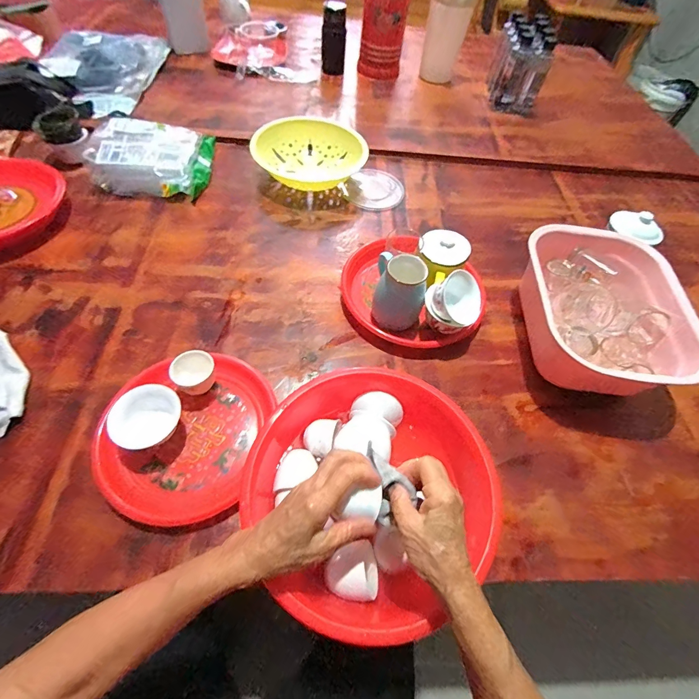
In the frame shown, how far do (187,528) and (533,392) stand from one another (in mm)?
529

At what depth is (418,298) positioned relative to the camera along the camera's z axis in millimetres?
562

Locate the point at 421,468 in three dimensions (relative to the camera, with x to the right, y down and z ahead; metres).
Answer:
(0.071, 0.116, 0.353)

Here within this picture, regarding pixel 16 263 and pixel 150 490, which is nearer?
pixel 150 490

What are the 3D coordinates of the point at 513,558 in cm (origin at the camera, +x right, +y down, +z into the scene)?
(20.4, 26.0, 44.8)

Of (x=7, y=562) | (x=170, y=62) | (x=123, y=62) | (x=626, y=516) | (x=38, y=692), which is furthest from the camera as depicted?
(x=170, y=62)

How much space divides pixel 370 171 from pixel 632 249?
1.832 feet

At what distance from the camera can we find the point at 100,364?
54.5 centimetres

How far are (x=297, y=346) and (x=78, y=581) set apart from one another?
0.390m

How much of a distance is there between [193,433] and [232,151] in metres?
0.691

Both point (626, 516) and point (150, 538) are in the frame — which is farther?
point (626, 516)

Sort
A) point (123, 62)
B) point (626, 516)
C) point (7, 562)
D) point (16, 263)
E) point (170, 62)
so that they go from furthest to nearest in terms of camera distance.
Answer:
point (170, 62)
point (123, 62)
point (16, 263)
point (626, 516)
point (7, 562)

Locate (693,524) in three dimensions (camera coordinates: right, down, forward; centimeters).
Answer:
(45.4, 23.1, 47.6)

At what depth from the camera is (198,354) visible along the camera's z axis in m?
0.513

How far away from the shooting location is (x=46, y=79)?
0.845 meters

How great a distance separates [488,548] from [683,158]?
122.3 centimetres

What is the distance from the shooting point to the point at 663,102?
6.120ft

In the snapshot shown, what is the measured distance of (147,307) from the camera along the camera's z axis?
1.988 feet

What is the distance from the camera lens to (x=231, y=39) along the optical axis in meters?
1.070

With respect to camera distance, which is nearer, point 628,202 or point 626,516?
point 626,516

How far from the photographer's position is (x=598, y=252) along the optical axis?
608 mm

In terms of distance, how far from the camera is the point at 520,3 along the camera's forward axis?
5.425 ft

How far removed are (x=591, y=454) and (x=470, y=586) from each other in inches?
13.90
